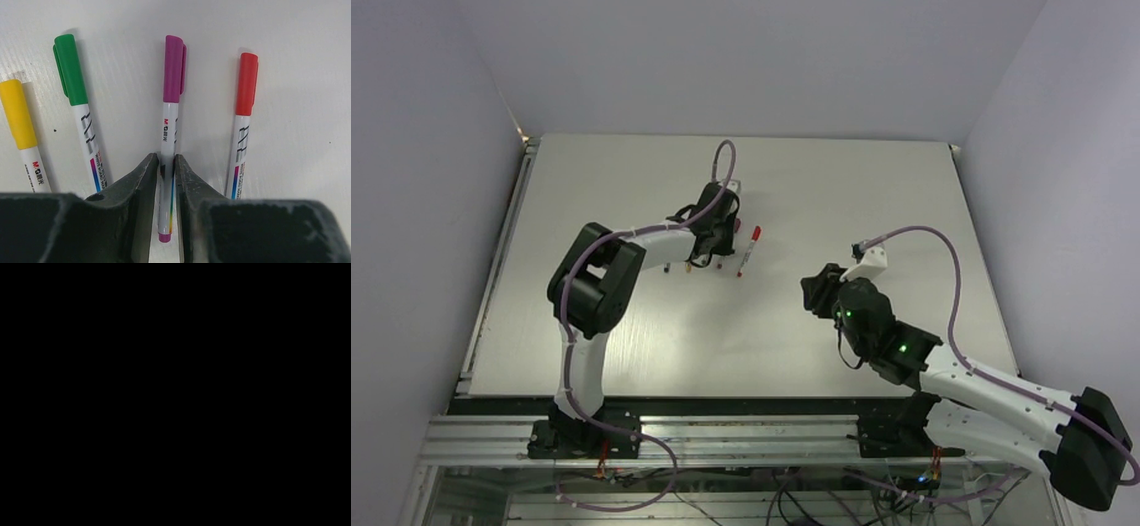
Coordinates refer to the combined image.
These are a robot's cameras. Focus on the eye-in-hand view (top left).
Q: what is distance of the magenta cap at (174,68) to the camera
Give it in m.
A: Roughly 0.137 m from the viewpoint.
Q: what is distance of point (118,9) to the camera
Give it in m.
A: Roughly 0.136 m from the viewpoint.
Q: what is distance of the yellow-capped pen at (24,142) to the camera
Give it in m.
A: Roughly 0.132 m from the viewpoint.
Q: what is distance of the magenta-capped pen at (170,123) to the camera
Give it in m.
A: Roughly 0.142 m from the viewpoint.
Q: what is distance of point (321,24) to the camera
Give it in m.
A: Roughly 0.154 m from the viewpoint.
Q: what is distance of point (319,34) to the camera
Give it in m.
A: Roughly 0.155 m from the viewpoint.
